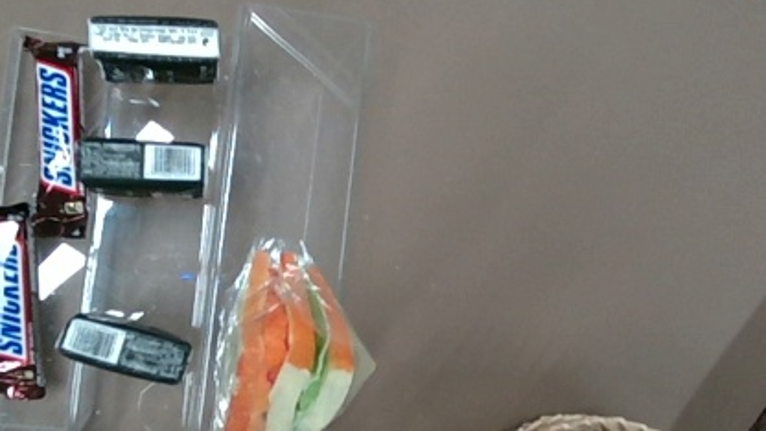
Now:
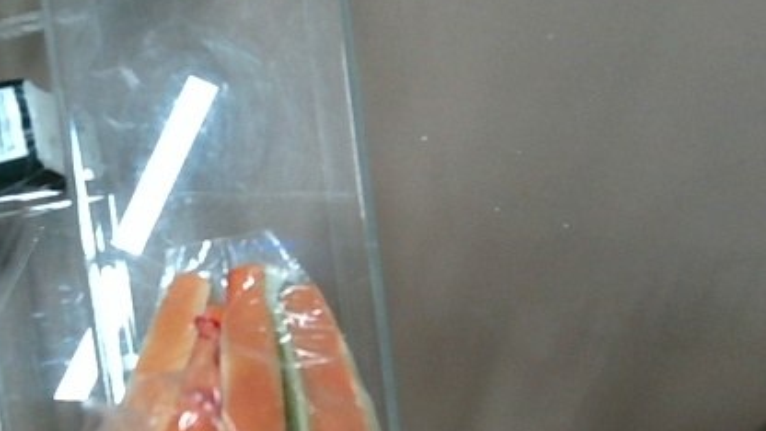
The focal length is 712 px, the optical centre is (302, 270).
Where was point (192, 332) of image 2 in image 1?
[270, 272]
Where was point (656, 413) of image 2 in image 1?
[460, 405]
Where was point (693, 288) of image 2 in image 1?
[494, 338]
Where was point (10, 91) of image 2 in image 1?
[198, 149]
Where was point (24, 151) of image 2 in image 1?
[199, 178]
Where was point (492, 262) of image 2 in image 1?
[388, 297]
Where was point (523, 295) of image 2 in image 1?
[401, 320]
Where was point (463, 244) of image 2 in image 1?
[374, 283]
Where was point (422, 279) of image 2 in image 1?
[347, 297]
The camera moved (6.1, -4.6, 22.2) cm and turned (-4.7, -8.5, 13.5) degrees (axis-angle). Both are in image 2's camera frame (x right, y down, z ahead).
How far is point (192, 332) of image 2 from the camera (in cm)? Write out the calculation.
In image 1: (270, 272)
Lens distortion: small
Corrected for the turn = (270, 272) rotated by (4.7, 8.5, -13.5) degrees = (370, 209)
Shift in x = 370 − 192 = 178 px
Pixels from centre = 370 − 302 = 68 px
Depth = (focal length × move right − pixels from centre × move ahead) / shift = (712 × 6.1 − 68 × 22.2) / 178 = (4343.2 − 1509.6) / 178 = 2833.6 / 178 = 15.9 cm
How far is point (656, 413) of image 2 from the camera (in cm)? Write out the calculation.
In image 1: (460, 405)
Lens distortion: small
Corrected for the turn = (460, 405) rotated by (4.7, 8.5, -13.5) degrees = (594, 296)
Shift in y = 296 − 413 = -117 px
Pixels from centre = 296 − 270 = 26 px
Depth = (focal length × move down − pixels from centre × move ahead) / shift = (712 × (-4.6) − 26 × 22.2) / (-117) = (-3275.2 − 577.2) / (-117) = -3852.4 / (-117) = 32.9 cm
